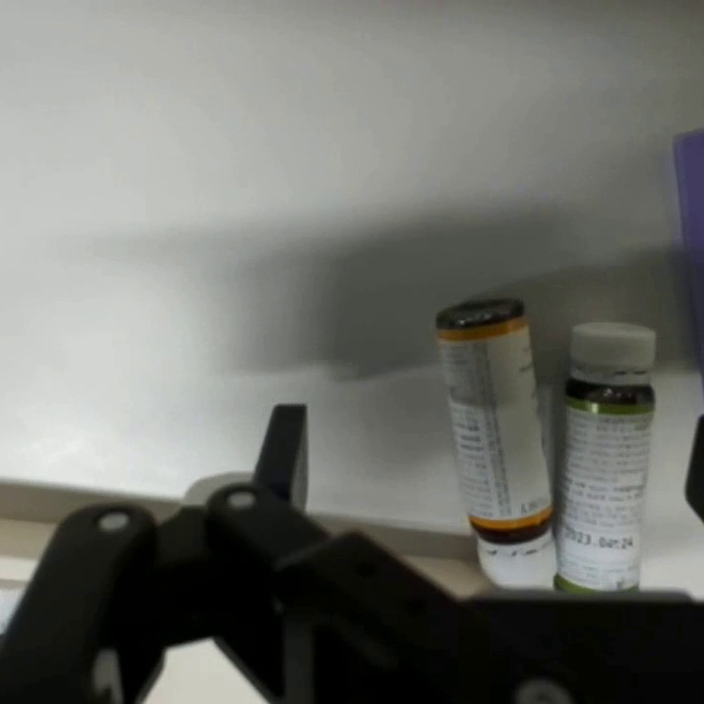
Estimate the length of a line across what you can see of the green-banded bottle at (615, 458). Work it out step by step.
Actual size ~ 2.2 cm
Edges: (564, 456), (649, 460)
Size in pixels = sqrt((649 - 564)**2 + (460 - 456)**2) = 85 px
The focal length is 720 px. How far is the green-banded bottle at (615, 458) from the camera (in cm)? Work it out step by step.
Distance = focal length * actual size / size in pixels = 720 * 2.2 / 85 = 18.6 cm
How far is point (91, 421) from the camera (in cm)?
20.2
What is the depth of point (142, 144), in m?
0.190
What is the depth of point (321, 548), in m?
0.096
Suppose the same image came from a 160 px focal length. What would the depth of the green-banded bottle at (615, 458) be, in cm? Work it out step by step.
Distance = focal length * actual size / size in pixels = 160 * 2.2 / 85 = 4.1 cm
